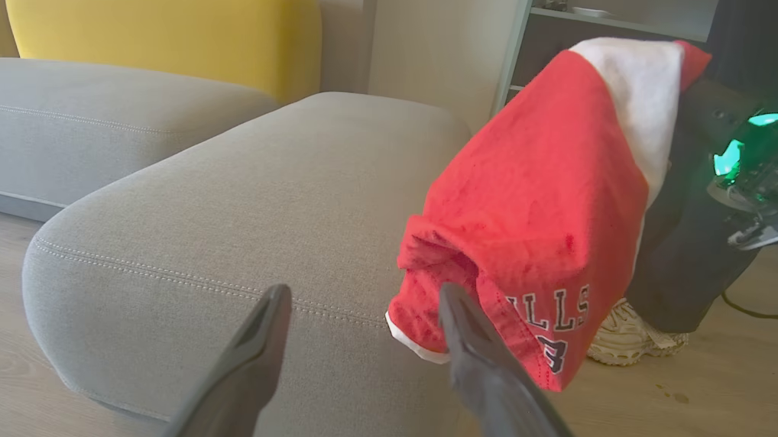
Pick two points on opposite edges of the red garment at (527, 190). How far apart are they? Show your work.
Real size ≈ 9.6 cm
Endpoints: (451, 163), (641, 231)
Apparent size = √((641 - 451)² + (231 - 163)²) = 202 px
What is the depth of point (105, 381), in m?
0.471
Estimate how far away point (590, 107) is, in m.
0.163
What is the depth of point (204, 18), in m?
1.172
